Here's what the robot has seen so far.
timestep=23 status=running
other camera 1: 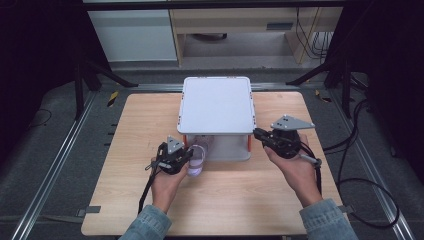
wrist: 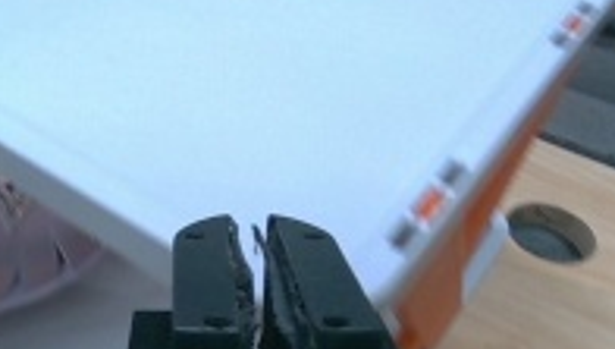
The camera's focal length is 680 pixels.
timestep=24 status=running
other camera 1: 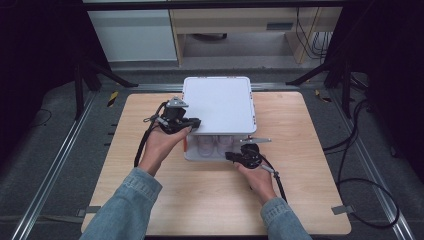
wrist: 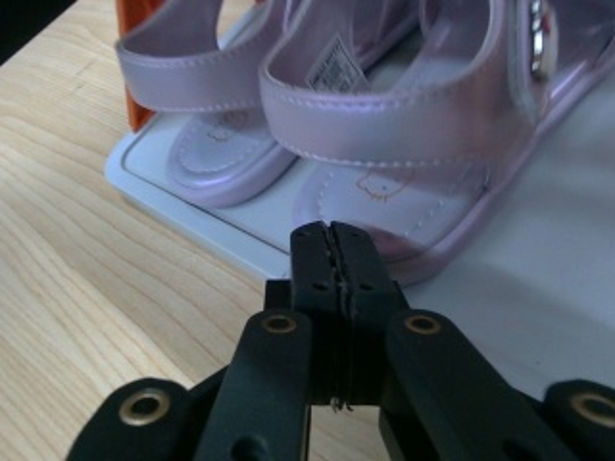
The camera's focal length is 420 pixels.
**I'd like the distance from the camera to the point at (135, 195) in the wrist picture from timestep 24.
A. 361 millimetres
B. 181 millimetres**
B

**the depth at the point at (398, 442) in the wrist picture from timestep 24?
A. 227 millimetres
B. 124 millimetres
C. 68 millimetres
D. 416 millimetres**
C

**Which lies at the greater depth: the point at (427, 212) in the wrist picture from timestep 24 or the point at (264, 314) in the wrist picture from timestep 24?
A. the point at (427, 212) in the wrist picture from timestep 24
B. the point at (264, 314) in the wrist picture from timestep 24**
A

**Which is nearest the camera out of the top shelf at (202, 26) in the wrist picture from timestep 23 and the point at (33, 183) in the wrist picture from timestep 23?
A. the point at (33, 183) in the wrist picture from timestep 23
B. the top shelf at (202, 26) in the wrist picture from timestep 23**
A

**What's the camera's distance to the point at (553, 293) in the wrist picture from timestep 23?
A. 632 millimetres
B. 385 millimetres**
B

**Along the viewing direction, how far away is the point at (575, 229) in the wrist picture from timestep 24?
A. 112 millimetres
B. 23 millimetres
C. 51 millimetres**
A

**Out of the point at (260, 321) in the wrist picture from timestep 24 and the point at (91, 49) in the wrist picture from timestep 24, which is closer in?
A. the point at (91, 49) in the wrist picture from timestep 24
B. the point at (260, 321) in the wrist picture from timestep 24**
B

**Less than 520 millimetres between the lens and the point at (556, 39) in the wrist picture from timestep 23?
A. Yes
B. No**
A

